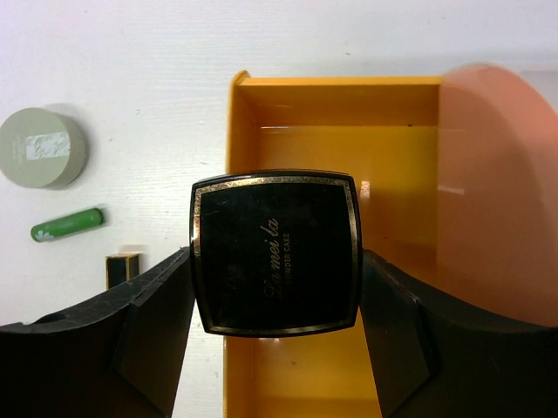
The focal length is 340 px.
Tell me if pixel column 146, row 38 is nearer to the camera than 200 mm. no
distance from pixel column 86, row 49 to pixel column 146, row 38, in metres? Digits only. 0.063
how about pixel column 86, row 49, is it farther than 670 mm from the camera no
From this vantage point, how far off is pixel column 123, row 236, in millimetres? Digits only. 339
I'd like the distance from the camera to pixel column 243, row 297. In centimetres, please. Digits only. 13.4
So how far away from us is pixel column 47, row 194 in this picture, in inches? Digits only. 13.6
